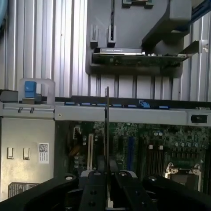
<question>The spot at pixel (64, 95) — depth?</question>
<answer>369mm</answer>
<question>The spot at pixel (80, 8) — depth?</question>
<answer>369mm</answer>
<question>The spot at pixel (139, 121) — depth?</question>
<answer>210mm</answer>
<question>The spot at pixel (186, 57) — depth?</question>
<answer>302mm</answer>
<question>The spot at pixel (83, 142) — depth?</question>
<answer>351mm</answer>
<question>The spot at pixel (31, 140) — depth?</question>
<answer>204mm</answer>
